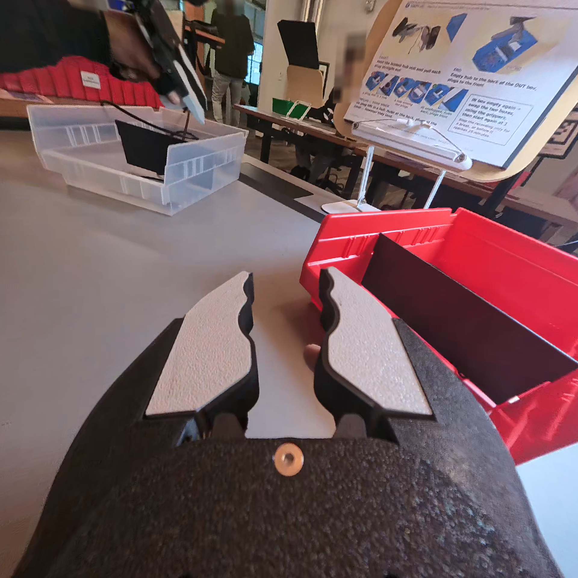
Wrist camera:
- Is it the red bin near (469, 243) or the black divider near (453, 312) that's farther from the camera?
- The red bin.
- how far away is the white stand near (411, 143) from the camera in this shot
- 393 mm.
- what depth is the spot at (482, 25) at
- 354 mm.
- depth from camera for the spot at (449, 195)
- 1417 mm.
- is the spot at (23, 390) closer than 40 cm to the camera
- Yes.
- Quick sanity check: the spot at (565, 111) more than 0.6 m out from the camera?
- No.
